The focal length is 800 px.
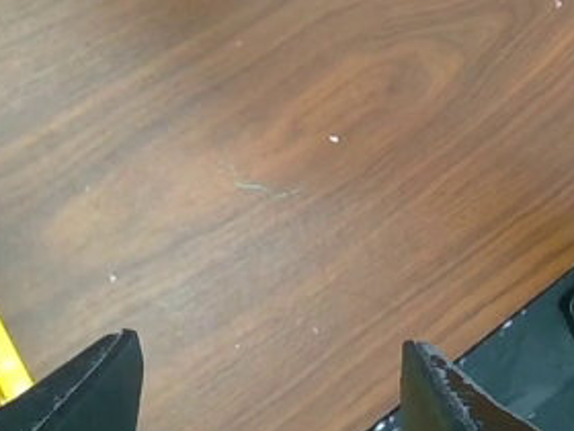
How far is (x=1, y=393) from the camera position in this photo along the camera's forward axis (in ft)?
1.083

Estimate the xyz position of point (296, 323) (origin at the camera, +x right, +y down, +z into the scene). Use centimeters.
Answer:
(0.6, 6.1, 45.7)

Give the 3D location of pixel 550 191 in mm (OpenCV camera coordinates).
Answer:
(182, -16, 547)

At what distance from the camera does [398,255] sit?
489 millimetres

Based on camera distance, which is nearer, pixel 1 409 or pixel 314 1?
pixel 1 409

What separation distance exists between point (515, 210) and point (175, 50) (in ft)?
0.823

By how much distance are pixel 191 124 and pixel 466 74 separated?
0.192m

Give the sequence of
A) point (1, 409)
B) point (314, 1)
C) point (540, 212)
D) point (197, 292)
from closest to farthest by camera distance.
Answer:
point (1, 409) → point (197, 292) → point (314, 1) → point (540, 212)

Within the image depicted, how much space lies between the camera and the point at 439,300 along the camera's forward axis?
0.502m

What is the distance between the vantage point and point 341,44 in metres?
0.474

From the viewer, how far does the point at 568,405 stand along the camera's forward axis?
541 mm

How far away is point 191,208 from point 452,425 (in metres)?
0.341

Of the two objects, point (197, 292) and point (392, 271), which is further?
point (392, 271)

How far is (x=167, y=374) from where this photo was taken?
0.422m

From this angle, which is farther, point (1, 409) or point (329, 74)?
point (329, 74)

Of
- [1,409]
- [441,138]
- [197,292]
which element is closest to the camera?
[1,409]

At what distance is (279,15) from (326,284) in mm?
157

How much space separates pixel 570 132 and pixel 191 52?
0.282 meters

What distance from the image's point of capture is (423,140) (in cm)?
49.9

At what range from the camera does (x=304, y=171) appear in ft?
1.514

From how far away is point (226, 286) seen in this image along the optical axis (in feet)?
1.438

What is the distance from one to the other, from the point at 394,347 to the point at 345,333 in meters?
0.036

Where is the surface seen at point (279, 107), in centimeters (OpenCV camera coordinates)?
(-0.4, -6.1, 45.5)
